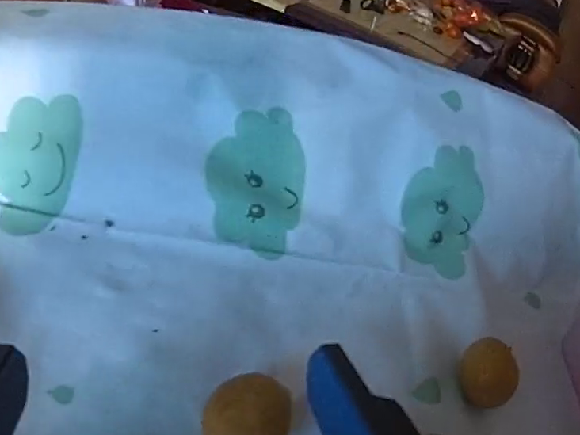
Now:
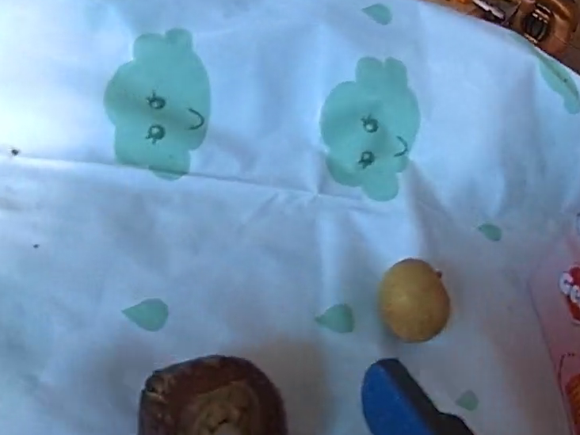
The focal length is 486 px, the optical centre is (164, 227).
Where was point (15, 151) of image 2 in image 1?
[109, 222]
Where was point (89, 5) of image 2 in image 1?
[190, 74]
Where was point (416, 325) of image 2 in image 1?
[495, 395]
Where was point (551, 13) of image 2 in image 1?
[536, 45]
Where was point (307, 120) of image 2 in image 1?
[389, 203]
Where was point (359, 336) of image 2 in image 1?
[445, 406]
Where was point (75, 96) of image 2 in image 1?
[174, 168]
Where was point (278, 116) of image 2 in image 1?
[365, 198]
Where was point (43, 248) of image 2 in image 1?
[163, 333]
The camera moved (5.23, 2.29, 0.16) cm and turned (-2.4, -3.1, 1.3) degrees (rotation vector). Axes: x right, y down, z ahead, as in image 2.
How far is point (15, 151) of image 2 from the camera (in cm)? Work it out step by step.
In image 1: (109, 222)
Lens distortion: too large to triangulate
Depth by eye ≈ 20.2 cm
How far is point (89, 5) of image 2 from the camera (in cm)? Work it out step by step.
In image 1: (190, 74)
Lens distortion: too large to triangulate
Depth by eye ≈ 19.5 cm
